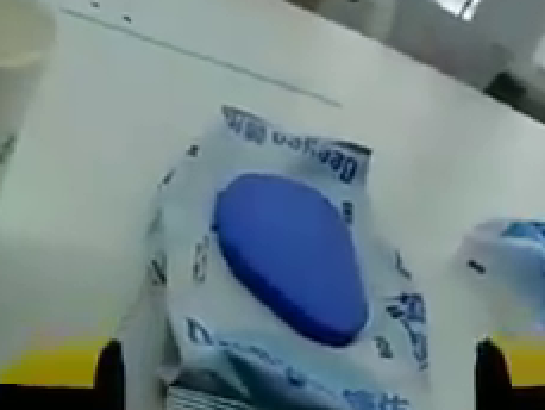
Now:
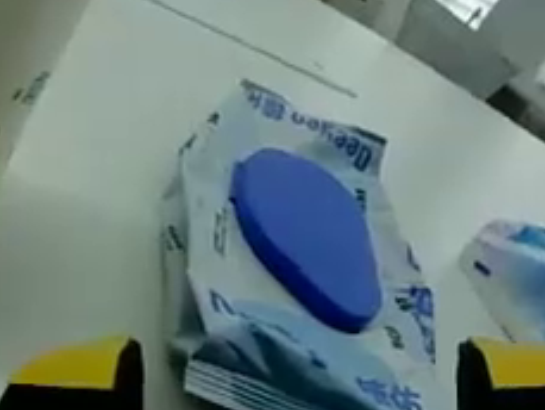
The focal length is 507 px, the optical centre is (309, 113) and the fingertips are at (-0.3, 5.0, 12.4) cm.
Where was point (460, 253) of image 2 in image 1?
[453, 254]
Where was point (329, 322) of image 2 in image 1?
[315, 338]
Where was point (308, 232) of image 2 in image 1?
[291, 252]
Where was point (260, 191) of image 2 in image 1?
[242, 217]
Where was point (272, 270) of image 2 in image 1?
[255, 292]
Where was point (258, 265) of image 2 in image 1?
[240, 289]
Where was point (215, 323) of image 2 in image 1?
[192, 354]
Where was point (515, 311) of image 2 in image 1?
[513, 305]
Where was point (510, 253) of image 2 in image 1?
[503, 249]
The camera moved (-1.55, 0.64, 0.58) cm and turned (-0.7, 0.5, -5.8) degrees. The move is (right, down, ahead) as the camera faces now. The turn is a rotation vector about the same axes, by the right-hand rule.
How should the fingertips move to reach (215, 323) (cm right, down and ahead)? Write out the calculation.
Match in image 1: (192, 354)
Lens distortion: too large to triangulate
Depth by eye: about 11.6 cm
Right of the camera: about -2.3 cm
Down from the camera: about 5.2 cm
Offset = (right, down, depth) - fingertips = (-2.3, 5.2, 11.6) - (-0.3, 5.0, 12.4) = (-2.0, 0.2, -0.8) cm
Between the fingers? maybe
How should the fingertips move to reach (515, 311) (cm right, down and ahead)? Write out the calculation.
Match in image 1: (513, 305)
Lens distortion: too large to triangulate
Depth by eye: about 26.2 cm
Right of the camera: about 12.0 cm
Down from the camera: about 11.5 cm
Offset = (right, down, depth) - fingertips = (12.0, 11.5, 26.2) - (-0.3, 5.0, 12.4) = (12.3, 6.5, 13.8) cm
Between the fingers? no
